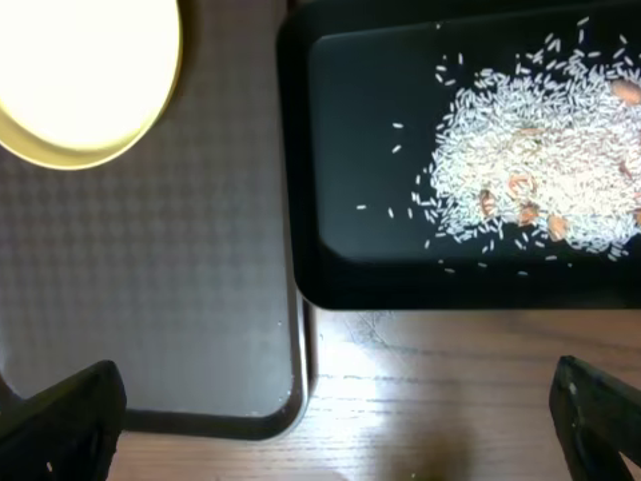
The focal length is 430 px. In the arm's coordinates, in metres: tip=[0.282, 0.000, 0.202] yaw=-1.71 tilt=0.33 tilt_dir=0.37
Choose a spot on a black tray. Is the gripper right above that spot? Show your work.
Black tray: pixel (363, 47)
Going straight down, the gripper lands at: (381, 247)
Error right in the image ≈ -0.012 m
Error up in the image ≈ 0.132 m
Image right, in the arm's axes = (cos(yaw), sin(yaw)) = (cos(-1.71), sin(-1.71)) = (-0.139, -0.990)
Image up, in the arm's axes = (-sin(yaw), cos(yaw)) = (0.990, -0.139)
Move = error right * image right + error up * image up = -0.012 * (-0.139, -0.990) + 0.132 * (0.990, -0.139) = (0.132, -0.006) m
Target = tip + move = (0.282, 0.000) + (0.132, -0.006) = (0.414, -0.006) m
Distance to move = sqrt(0.132^2 + (-0.006)^2) = 0.132 m
Lined up (within 0.02 m)? 0.132 >= 0.02, so no
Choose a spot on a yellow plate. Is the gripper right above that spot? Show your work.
Yellow plate: pixel (63, 64)
Going straight down, the gripper lands at: (381, 247)
Error right in the image ≈ -0.234 m
Error up in the image ≈ 0.130 m
Image right, in the arm's axes = (cos(yaw), sin(yaw)) = (cos(-1.71), sin(-1.71)) = (-0.139, -0.990)
Image up, in the arm's axes = (-sin(yaw), cos(yaw)) = (0.990, -0.139)
Move = error right * image right + error up * image up = -0.234 * (-0.139, -0.990) + 0.130 * (0.990, -0.139) = (0.161, 0.214) m
Target = tip + move = (0.282, 0.000) + (0.161, 0.214) = (0.443, 0.214) m
Distance to move = sqrt(0.161^2 + 0.214^2) = 0.268 m
Lined up (within 0.02 m)? 0.268 >= 0.02, so no
